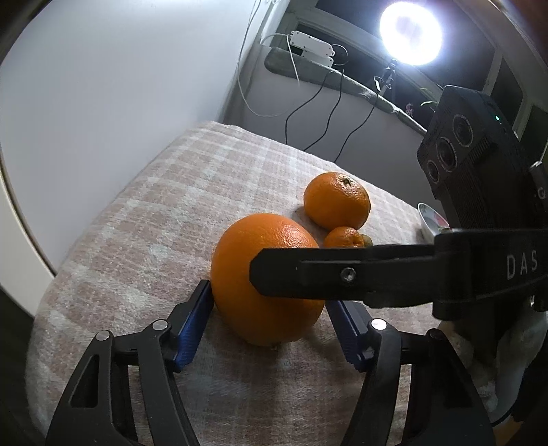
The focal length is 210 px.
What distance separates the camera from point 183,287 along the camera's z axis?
0.394 feet

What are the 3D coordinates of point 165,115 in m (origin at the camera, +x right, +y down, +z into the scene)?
(-0.130, -0.140, 0.212)

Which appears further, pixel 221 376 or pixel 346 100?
pixel 346 100

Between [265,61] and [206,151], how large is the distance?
1.352 feet

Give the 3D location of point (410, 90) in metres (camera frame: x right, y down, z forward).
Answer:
(0.935, -0.915, 0.937)

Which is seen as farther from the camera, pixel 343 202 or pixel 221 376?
pixel 343 202

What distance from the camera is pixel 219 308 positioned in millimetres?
98

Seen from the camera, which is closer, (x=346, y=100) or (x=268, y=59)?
(x=268, y=59)

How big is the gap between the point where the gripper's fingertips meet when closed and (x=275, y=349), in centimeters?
4.2

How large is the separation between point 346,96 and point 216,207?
53.7 cm

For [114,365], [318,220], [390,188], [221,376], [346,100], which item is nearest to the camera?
[114,365]

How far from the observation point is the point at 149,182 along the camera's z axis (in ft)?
0.577

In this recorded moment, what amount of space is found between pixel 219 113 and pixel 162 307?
489 millimetres

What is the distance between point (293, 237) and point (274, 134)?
1.808 feet

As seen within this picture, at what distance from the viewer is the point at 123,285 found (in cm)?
10.3

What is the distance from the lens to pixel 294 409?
0.280 feet

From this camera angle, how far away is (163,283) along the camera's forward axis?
11.7 centimetres

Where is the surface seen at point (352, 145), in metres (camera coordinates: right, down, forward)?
(0.258, -0.259, 0.590)

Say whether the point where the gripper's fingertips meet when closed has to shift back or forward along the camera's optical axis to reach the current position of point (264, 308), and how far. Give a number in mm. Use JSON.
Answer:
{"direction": "back", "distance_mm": 46}

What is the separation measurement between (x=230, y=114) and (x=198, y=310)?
611 millimetres

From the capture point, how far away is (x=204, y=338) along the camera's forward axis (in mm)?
103

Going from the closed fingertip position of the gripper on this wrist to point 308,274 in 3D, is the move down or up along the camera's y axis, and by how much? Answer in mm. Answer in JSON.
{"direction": "up", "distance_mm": 20}

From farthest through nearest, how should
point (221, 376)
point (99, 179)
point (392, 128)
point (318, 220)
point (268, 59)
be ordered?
1. point (392, 128)
2. point (268, 59)
3. point (318, 220)
4. point (99, 179)
5. point (221, 376)

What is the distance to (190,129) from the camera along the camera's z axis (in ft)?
0.933

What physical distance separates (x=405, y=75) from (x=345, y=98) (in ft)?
3.271

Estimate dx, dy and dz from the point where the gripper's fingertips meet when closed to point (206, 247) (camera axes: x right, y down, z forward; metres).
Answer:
(-0.046, -0.021, 0.018)

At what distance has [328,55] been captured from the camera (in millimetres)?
434
